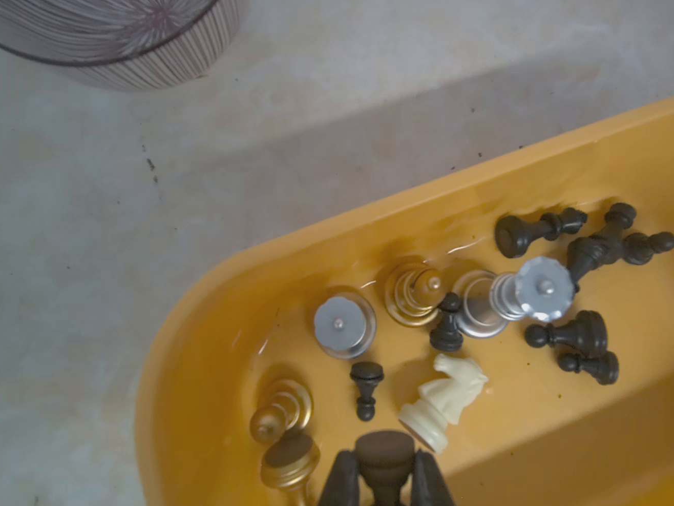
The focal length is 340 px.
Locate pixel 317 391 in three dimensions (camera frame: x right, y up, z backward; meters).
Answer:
(-0.008, -0.061, -0.160)

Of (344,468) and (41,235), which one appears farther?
(41,235)

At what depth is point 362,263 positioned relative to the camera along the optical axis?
0.154 meters

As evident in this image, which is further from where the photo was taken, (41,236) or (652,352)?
(41,236)

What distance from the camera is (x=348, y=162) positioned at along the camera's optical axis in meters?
0.177

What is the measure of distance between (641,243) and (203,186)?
0.217m

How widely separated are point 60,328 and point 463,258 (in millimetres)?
193

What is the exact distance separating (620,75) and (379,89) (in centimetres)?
13.3

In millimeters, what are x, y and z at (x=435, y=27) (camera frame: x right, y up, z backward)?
(54, 114, -185)

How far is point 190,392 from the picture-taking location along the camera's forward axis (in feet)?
0.388

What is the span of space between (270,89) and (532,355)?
181 millimetres

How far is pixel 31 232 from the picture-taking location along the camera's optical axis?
18.0cm

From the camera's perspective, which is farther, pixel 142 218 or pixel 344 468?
pixel 142 218

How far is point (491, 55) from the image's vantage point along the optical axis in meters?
0.181

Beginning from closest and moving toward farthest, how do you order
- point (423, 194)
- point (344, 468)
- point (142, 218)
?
point (344, 468)
point (423, 194)
point (142, 218)

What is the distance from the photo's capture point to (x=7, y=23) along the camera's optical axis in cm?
14.4

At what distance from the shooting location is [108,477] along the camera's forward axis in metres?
0.163

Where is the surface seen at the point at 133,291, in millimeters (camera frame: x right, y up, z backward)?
(-95, -18, -174)

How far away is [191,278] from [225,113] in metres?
0.080

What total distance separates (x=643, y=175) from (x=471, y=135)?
79mm

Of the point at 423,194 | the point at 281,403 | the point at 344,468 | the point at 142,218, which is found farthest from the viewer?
the point at 142,218

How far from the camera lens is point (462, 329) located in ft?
0.492

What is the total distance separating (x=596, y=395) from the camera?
152 mm
